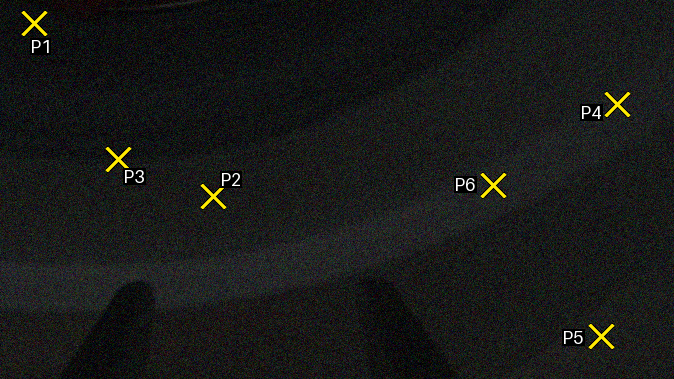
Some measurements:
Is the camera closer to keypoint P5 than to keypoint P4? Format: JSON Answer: {"value": false}
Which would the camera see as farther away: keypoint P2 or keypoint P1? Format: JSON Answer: {"value": "keypoint P2"}
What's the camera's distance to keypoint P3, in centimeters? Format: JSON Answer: {"value_cm": 16.7}
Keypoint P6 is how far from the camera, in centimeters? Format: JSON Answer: {"value_cm": 20.6}
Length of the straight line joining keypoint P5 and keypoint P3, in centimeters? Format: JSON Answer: {"value_cm": 55.5}
